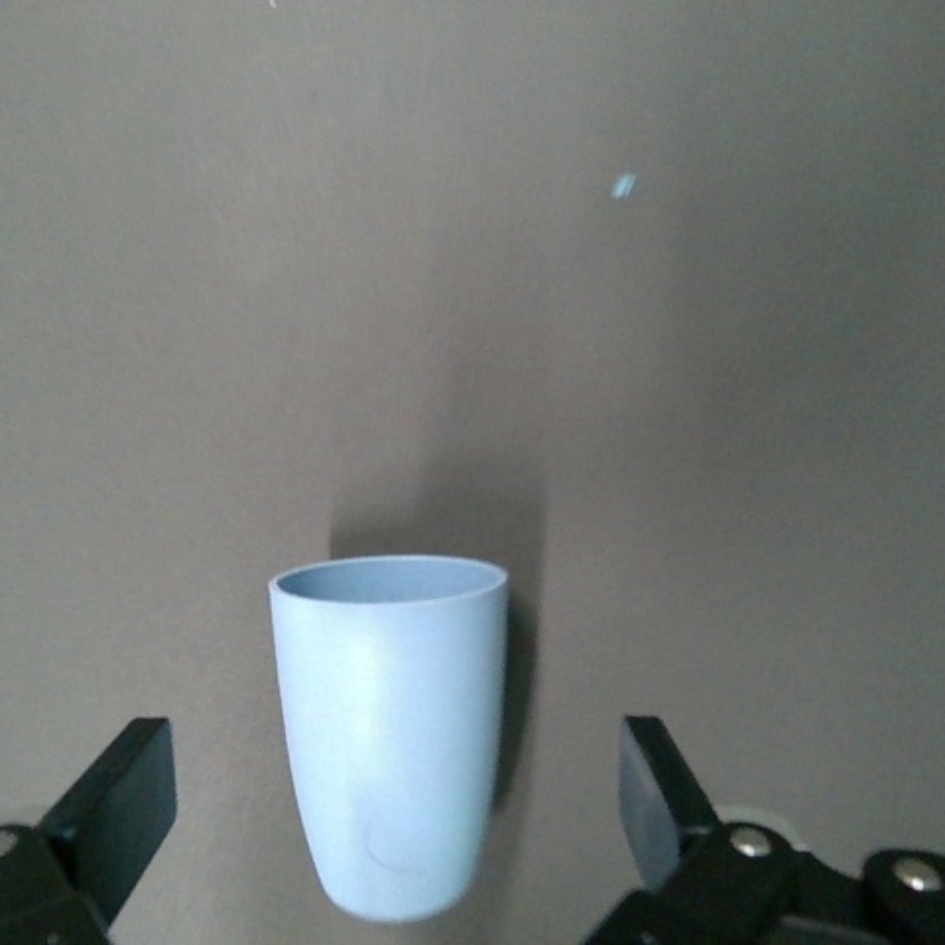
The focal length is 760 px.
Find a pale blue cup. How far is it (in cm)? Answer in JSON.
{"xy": [390, 644], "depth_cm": 22.4}
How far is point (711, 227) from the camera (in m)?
0.285
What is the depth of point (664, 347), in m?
0.286
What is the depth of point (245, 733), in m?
0.292
